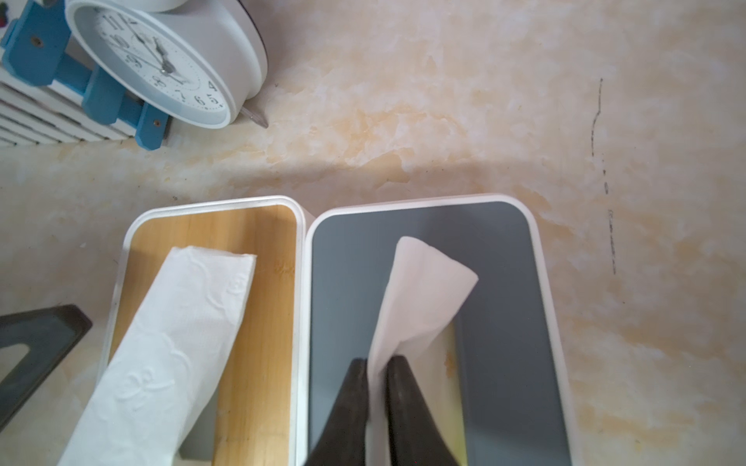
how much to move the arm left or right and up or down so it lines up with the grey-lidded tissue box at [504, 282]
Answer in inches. right 2.4, then up 0.4
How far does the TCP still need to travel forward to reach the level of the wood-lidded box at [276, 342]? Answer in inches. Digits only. 1.4
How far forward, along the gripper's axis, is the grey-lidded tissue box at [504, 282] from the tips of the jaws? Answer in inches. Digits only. 1.6
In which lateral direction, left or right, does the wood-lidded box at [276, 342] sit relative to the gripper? left
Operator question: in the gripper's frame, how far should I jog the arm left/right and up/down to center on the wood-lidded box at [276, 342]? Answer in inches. left 2.1, then down 0.9
